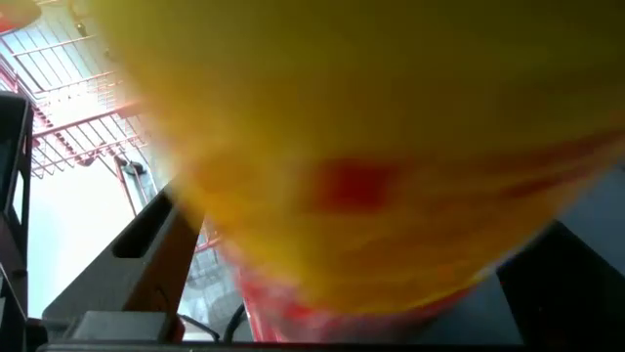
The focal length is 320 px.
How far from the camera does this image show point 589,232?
22.6 cm

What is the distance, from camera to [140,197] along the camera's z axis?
50.57 inches

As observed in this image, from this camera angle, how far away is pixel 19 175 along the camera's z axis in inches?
14.91

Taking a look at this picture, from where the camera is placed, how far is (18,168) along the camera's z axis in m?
0.381

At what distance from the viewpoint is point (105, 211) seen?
4.061 feet

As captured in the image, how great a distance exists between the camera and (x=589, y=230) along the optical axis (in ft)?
0.747
